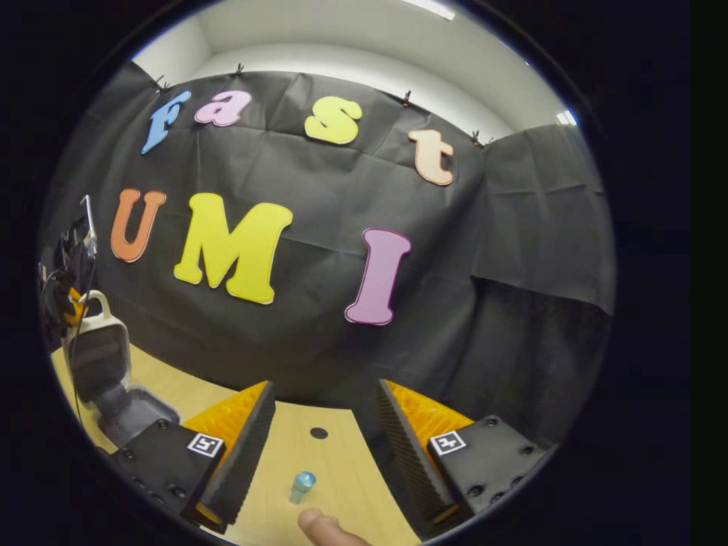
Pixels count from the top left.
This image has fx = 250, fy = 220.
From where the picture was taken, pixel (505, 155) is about 0.839 m away.
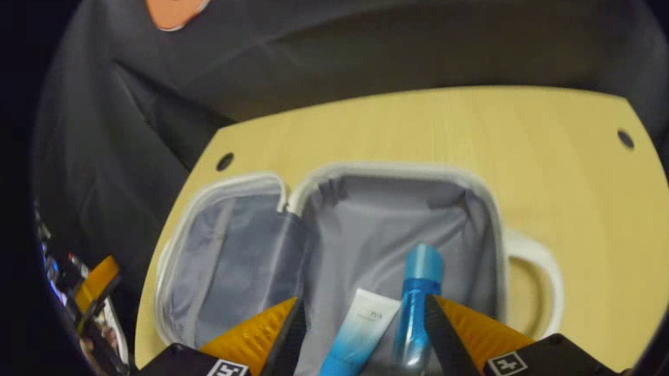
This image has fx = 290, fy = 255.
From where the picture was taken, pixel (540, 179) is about 0.310 m away.
